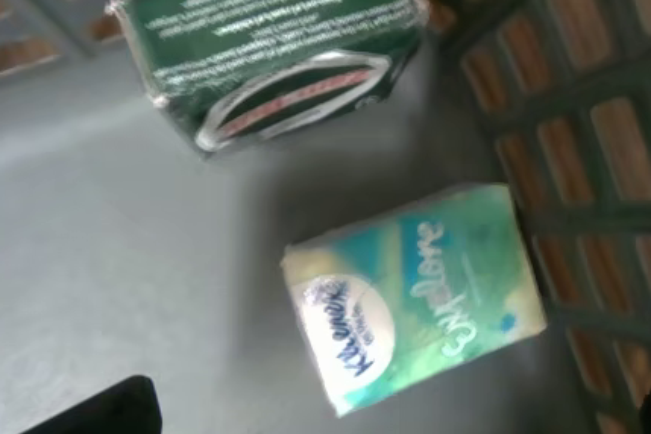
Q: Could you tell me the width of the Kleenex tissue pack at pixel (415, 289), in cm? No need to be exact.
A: 5 centimeters
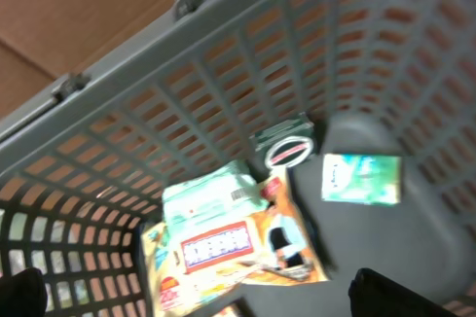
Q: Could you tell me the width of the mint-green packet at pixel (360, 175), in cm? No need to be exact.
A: 5 centimeters
